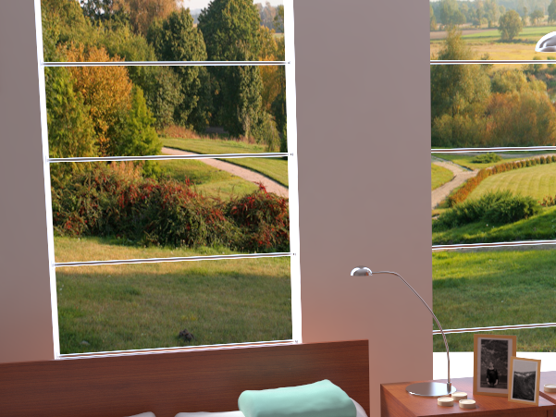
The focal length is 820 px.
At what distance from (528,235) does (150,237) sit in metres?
2.32

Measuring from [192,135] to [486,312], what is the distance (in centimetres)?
212

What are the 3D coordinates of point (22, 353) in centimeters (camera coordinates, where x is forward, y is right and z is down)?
(287, -90, 51)

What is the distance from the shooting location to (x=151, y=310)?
16.4ft

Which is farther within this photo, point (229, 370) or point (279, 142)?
point (279, 142)

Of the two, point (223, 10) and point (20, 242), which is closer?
point (20, 242)

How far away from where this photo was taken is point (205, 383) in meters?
2.73

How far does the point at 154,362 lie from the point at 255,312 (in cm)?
244

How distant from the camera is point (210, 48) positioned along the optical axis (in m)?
5.01

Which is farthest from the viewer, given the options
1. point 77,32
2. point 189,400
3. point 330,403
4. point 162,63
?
point 77,32

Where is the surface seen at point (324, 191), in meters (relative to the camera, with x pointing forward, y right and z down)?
(3.02, 0.17, -0.06)

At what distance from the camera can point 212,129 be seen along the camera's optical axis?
5.03 m

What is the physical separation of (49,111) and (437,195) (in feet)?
7.81

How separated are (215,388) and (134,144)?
98.8 inches

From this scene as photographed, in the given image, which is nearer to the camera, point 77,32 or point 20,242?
point 20,242

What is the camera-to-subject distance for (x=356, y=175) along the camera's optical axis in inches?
120

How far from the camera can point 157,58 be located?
4.95 m

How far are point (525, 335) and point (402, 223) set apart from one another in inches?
94.0

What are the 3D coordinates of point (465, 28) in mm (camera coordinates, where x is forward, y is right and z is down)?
(5024, 1140, -1093)

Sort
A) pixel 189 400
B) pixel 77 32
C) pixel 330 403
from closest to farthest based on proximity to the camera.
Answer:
pixel 330 403, pixel 189 400, pixel 77 32

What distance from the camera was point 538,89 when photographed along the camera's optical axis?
4987 mm

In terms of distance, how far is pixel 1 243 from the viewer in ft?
9.32

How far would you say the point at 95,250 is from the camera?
16.1ft
